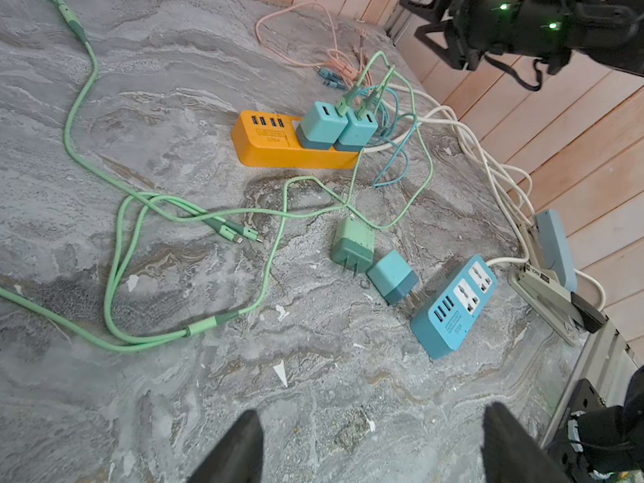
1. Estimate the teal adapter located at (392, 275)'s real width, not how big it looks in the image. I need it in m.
Looks like 0.043 m.
